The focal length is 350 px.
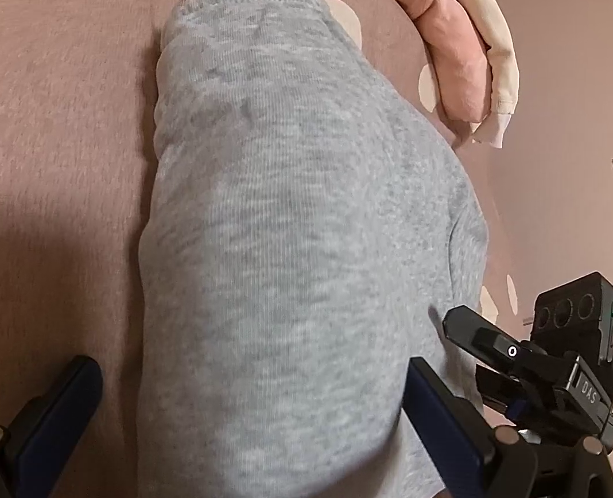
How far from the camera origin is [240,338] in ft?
0.242

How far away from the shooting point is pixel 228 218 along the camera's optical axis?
0.082m

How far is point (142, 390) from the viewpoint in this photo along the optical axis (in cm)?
8.4

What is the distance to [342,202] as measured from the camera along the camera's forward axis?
0.290ft

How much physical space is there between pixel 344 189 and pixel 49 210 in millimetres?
87

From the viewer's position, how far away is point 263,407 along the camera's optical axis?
0.070 meters

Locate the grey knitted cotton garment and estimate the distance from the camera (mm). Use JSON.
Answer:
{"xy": [282, 241], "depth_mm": 80}

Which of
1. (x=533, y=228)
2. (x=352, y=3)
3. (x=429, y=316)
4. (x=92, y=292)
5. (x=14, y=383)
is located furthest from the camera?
(x=533, y=228)

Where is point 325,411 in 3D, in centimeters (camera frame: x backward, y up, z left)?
(-7.5, -3.7, -0.5)

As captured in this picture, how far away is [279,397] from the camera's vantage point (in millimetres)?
71

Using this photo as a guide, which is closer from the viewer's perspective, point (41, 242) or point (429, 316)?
point (41, 242)

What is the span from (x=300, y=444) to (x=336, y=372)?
19 millimetres

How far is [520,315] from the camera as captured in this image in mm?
557

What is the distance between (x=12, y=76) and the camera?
0.261 ft

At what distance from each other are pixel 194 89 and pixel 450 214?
0.518 ft

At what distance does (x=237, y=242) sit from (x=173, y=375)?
36 mm

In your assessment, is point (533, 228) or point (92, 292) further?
point (533, 228)

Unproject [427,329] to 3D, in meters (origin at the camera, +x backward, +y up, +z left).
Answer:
(-0.156, -0.037, -0.058)
